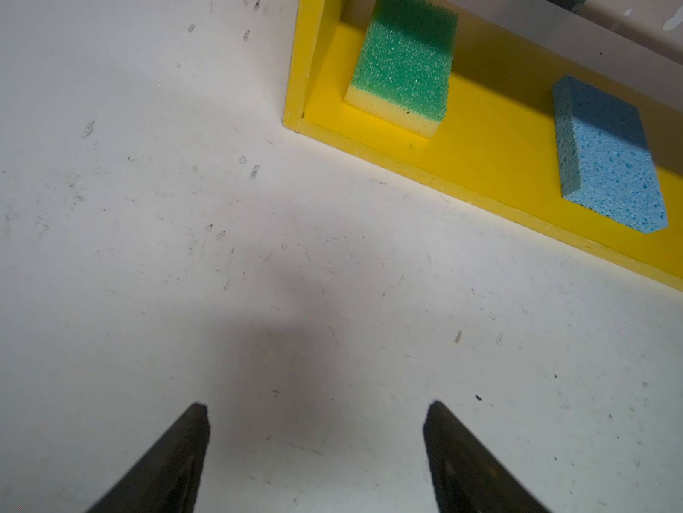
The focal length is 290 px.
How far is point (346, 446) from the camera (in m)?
0.143
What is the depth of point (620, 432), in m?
0.175
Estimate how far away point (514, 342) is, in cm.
18.1
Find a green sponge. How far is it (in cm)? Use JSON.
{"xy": [405, 66], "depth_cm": 20.0}
